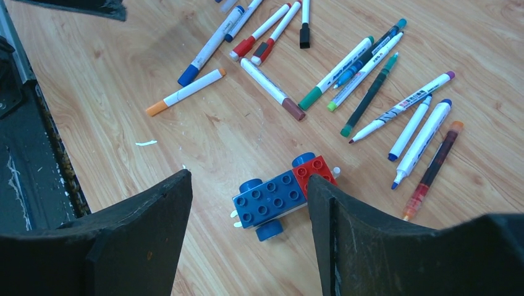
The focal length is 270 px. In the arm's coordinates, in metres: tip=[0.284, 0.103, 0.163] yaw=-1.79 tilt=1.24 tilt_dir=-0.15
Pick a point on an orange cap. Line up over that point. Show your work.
Orange cap: at (159, 107)
Spot straight below the gripper: (275, 203)
Error right in the picture ~ -0.165 m
Error up in the picture ~ 0.143 m
Picture right, in the arm's axes = (cos(yaw), sin(yaw)) = (cos(-1.79), sin(-1.79)) = (-0.217, -0.976)
Picture up, in the arm's axes = (-sin(yaw), cos(yaw)) = (0.976, -0.217)
Move = error right * picture right + error up * picture up = -0.165 * (-0.217, -0.976) + 0.143 * (0.976, -0.217) = (0.175, 0.130) m
Target = tip + move = (0.284, 0.103) + (0.175, 0.130) = (0.459, 0.233) m
Length of the move = sqrt(0.175**2 + 0.130**2) = 0.218 m
Lined up to begin with (within 0.02 m)? 0.218 >= 0.02, so no
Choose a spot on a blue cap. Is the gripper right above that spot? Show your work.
Blue cap: at (188, 76)
Spot straight below the gripper: (275, 203)
Error right in the picture ~ -0.122 m
Error up in the picture ~ 0.182 m
Picture right, in the arm's axes = (cos(yaw), sin(yaw)) = (cos(-1.79), sin(-1.79)) = (-0.217, -0.976)
Picture up, in the arm's axes = (-sin(yaw), cos(yaw)) = (0.976, -0.217)
Move = error right * picture right + error up * picture up = -0.122 * (-0.217, -0.976) + 0.182 * (0.976, -0.217) = (0.204, 0.080) m
Target = tip + move = (0.284, 0.103) + (0.204, 0.080) = (0.488, 0.183) m
Length of the move = sqrt(0.204**2 + 0.080**2) = 0.219 m
Lined up (within 0.02 m)? 0.219 >= 0.02, so no
